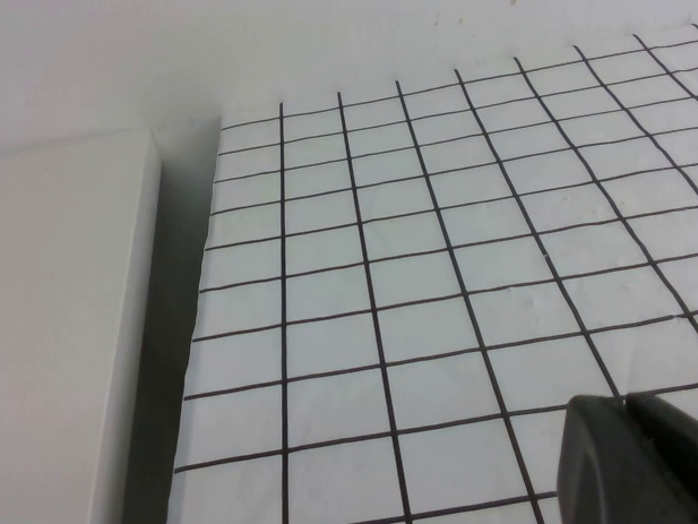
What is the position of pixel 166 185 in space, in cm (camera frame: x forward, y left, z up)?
(62.8, 16.7, 7.1)

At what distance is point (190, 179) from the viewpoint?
2.065 feet

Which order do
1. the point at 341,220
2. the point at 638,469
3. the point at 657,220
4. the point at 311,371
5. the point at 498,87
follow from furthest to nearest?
1. the point at 498,87
2. the point at 341,220
3. the point at 657,220
4. the point at 311,371
5. the point at 638,469

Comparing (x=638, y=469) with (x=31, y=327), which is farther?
(x=31, y=327)

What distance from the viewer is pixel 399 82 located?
0.58 metres

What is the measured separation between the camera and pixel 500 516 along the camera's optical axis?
26.5cm

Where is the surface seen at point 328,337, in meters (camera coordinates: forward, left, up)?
(0.356, 0.011, -0.040)

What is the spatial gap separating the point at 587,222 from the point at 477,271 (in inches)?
2.88

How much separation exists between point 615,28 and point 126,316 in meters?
0.45

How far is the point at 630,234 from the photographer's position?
382 millimetres

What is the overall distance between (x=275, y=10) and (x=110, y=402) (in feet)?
1.10

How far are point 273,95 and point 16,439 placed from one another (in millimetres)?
354

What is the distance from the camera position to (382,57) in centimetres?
57.2

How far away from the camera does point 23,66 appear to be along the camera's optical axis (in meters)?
0.56

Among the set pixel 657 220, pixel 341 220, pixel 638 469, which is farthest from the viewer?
pixel 341 220

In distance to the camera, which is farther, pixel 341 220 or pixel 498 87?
pixel 498 87

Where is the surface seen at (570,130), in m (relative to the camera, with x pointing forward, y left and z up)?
(0.476, -0.153, 0.090)

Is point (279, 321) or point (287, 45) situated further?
point (287, 45)

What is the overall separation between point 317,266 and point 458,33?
26.8 centimetres

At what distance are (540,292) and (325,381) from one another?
0.400ft

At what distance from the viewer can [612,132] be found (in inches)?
18.30

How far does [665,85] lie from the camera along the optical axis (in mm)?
501

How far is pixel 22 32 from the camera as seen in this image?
537 millimetres
